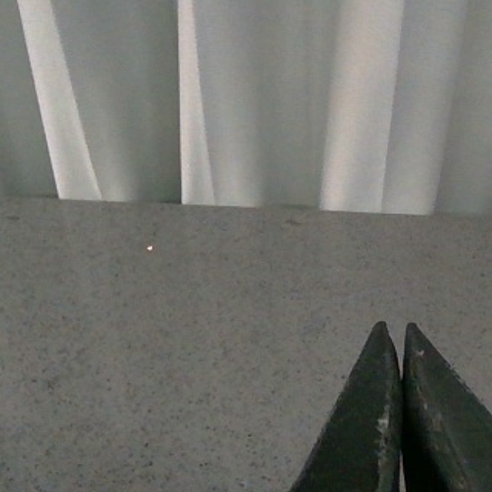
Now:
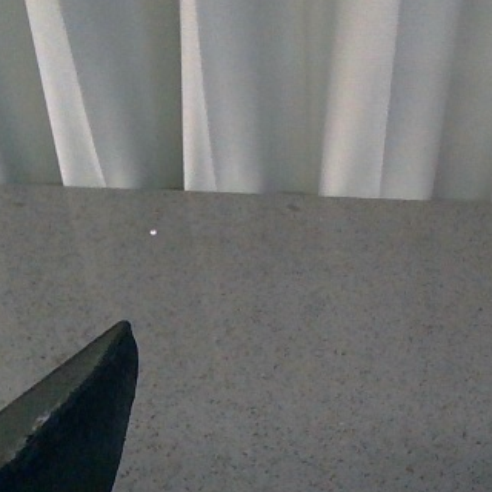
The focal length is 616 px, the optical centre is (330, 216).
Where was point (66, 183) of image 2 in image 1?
[62, 196]
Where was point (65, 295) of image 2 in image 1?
[58, 314]
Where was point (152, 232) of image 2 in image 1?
[149, 248]
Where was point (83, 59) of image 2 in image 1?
[79, 70]
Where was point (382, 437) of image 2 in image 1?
hidden
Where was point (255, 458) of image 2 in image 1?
[252, 490]
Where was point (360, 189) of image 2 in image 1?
[361, 204]
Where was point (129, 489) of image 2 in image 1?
out of view
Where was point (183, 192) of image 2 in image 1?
[181, 206]
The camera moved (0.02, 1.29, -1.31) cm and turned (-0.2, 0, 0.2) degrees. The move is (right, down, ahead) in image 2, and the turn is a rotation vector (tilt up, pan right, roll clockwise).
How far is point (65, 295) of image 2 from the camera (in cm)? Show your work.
In image 1: (58, 314)
Lens distortion: small
With the camera's turn undone = (58, 314) rotated by (0.2, 0, -0.2) degrees = (58, 313)
Parallax in y = 313 - 295 = 18 px
Pixels from centre = 313 - 216 = 97 px
Depth = (focal length · move down - pixels from centre · move ahead) / parallax = (616 · 1.29 - 97 · (-1.31)) / 18 = (794.64 - (-127.07)) / 18 = 921.71 / 18 = 51.2 cm
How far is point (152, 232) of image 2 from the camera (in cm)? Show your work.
In image 1: (149, 248)
Lens distortion: small
With the camera's turn undone = (149, 248) rotated by (0.2, 0, -0.2) degrees = (149, 246)
Parallax in y = 246 - 232 = 14 px
Pixels from centre = 246 - 216 = 30 px
Depth = (focal length · move down - pixels from centre · move ahead) / parallax = (616 · 1.29 - 30 · (-1.31)) / 14 = (794.64 - (-39.3)) / 14 = 833.94 / 14 = 59.6 cm
